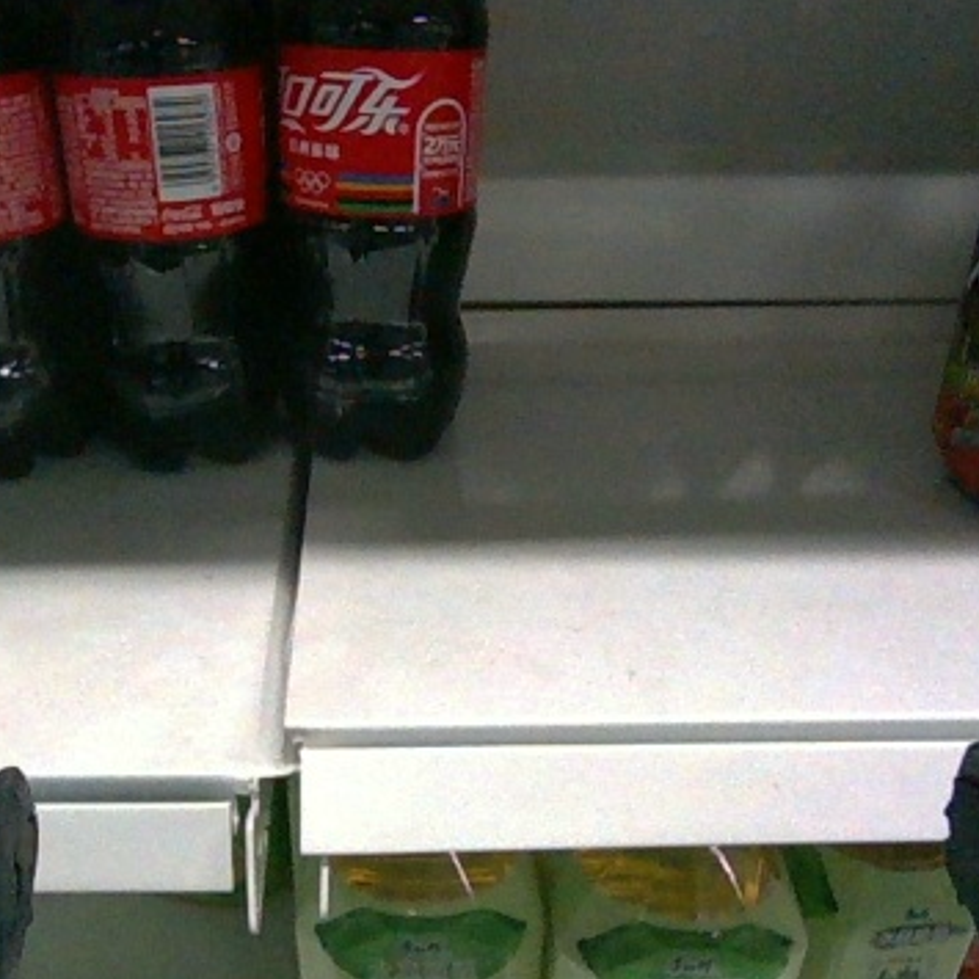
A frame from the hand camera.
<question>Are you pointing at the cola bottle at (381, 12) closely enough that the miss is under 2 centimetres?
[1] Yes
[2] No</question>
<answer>2</answer>
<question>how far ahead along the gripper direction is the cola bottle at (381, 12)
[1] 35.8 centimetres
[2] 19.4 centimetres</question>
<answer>1</answer>
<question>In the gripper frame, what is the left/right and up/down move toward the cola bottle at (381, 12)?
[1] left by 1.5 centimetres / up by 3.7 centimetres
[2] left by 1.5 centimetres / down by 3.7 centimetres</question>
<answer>1</answer>
